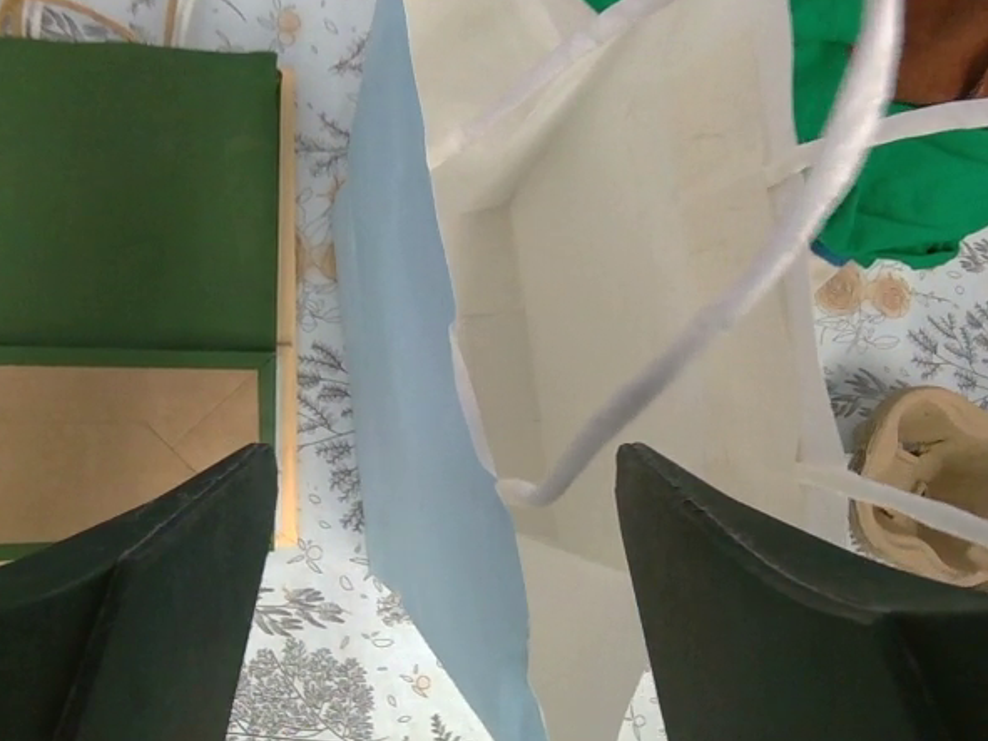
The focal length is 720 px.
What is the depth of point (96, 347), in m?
0.367
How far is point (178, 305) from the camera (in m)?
0.376
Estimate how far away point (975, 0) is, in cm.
34.3
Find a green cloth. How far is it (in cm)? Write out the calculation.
Pixel: (64, 164)
Opposite edges: (58, 347), (73, 43)
Span in pixels = √((73 − 58)² + (347 − 43)²) = 304 px
Actual span ≈ 16.1 cm
Depth = focal length × actual span ÷ span in pixels = 720 × 16.1 ÷ 304 = 38.1 cm
